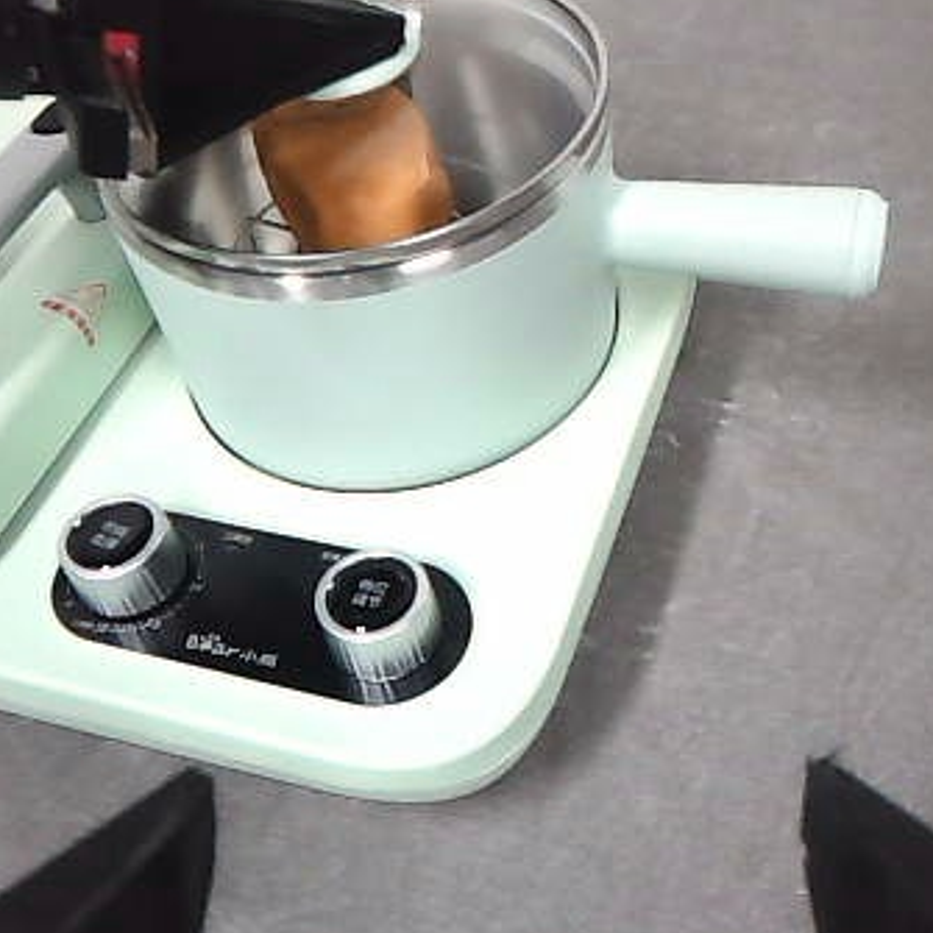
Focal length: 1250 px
Question: does the gripper need to shift left to line up with the orange-brown potato
Answer: Yep

Question: from the fingertips, is the lid under 0.5 m away
Answer: Yep

Question: What's the along-axis gap between the gripper tips and the orange-brown potato, in m?
Answer: Moving straight along its axis, the tool tip reaches the level of the orange-brown potato after 0.28 m.

Question: How much should the hand move up or down, in its own frame, to line up with the orange-brown potato, in m?
Answer: Looking through the wrist camera, the vertical separation between the gripper's forward line and the orange-brown potato is 0.03 m up.

